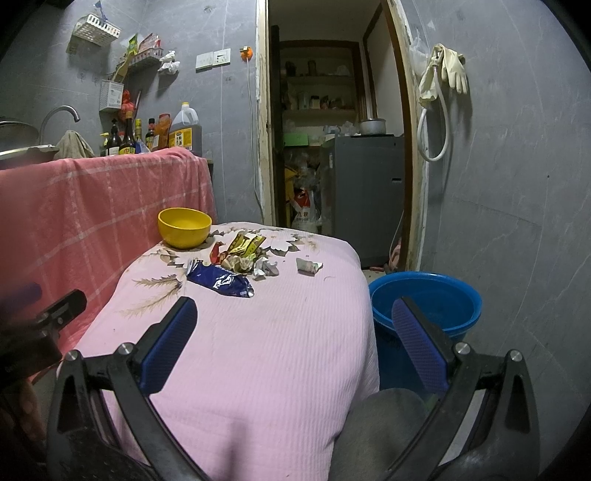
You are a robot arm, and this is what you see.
what depth is the surface at column 300, row 191 at
Roughly is fine.
190cm from the camera.
How distant is the round blue plastic bucket at column 429, row 300 from the surface at column 169, row 260? Roughly is fine.
roughly 63cm
Report the depth value at the round blue plastic bucket at column 429, row 300. Roughly is fine.
Close to 50cm.
what is distance between the surface at column 455, row 261 and the surface at column 122, row 259
Roughly is fine.
Around 117cm, point to point.
depth of the surface at column 146, row 159
Roughly is fine.
It's 46cm away.
Estimate how far from the lens the surface at column 169, row 260 is. Roughly is fine.
42cm or so.
distance from the surface at column 148, row 169 to the surface at column 218, row 135? Roughly is fine.
Just about 49cm.
What's the distance to the surface at column 122, row 259 from the camera position? Roughly is fine.
I'd say 39cm.
